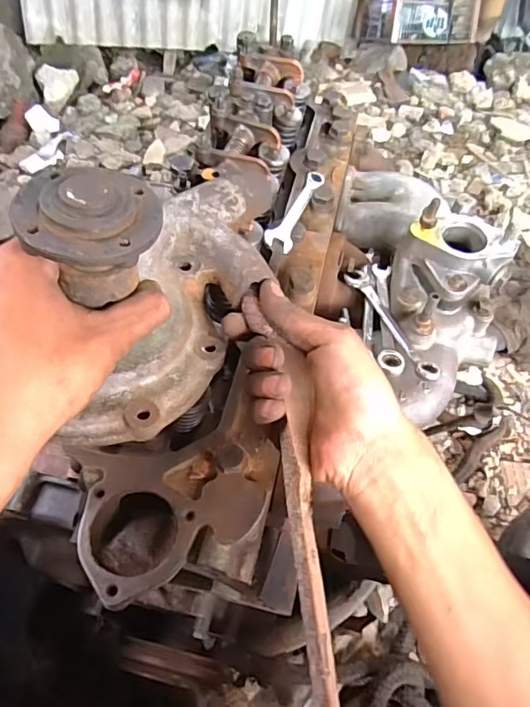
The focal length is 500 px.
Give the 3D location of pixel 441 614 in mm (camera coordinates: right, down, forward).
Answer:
(93, 138, 265)

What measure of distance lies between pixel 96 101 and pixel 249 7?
0.542 meters

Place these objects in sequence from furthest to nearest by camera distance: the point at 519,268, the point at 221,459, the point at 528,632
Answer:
1. the point at 519,268
2. the point at 221,459
3. the point at 528,632

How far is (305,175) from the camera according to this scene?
499 mm

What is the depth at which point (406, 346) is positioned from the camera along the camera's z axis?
41.3 cm

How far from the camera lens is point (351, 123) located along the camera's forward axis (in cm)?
53.0

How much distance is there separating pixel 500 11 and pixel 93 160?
1.428 m

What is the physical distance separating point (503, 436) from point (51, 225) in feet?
3.077

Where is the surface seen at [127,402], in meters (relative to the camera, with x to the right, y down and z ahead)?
(-0.074, 0.026, 0.270)

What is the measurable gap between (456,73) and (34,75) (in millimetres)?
1287

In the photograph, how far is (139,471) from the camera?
1.130 ft

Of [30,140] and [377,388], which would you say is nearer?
[377,388]

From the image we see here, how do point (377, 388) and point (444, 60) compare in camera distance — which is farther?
point (444, 60)

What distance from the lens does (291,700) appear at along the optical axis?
0.673 meters

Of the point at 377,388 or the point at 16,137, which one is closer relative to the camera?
the point at 377,388

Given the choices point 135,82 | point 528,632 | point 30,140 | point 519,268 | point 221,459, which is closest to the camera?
point 528,632

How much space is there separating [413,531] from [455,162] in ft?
4.630

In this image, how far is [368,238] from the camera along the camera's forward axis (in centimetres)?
51.4

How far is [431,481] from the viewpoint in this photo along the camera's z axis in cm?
27.9

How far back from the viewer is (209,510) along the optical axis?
32.9 cm

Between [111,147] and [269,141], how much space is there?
1.072m

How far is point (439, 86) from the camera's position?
5.276 ft

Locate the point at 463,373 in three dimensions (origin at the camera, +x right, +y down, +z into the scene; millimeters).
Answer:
(405, 41, 1027)
